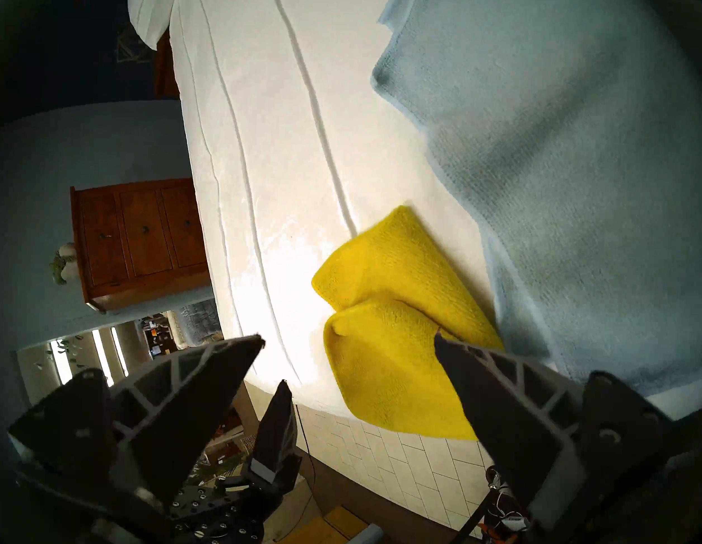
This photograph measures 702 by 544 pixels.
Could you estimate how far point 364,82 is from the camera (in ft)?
0.674

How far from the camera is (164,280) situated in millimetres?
1339

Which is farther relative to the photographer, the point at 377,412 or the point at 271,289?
the point at 271,289

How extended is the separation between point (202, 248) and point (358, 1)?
1536 mm

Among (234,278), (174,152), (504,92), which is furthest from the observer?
(174,152)

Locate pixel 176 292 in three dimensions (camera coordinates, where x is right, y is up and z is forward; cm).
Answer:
(-108.7, -13.2, 160.5)

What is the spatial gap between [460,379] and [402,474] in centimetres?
211.9

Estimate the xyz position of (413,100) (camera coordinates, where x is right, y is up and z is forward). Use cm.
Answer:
(4.2, 11.4, 17.1)

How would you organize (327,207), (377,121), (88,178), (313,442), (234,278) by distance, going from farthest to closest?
(313,442) > (88,178) > (234,278) > (327,207) > (377,121)

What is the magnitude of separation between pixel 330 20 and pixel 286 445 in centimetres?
37.8

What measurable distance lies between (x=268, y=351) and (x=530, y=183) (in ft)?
1.424

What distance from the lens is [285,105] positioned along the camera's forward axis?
11.92 inches

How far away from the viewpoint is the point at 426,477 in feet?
5.031

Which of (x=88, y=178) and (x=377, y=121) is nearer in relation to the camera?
(x=377, y=121)

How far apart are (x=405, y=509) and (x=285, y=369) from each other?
221.3 cm

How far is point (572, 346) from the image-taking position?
4.85 inches

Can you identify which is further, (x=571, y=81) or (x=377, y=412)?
(x=377, y=412)

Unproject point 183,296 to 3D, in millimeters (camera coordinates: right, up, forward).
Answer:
(-1090, -162, 1690)

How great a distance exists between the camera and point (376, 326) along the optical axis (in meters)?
0.185

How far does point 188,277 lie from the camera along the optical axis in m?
1.437

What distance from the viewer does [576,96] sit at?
9.7 cm

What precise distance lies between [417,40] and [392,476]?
2314 millimetres

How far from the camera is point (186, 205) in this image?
148.0 centimetres
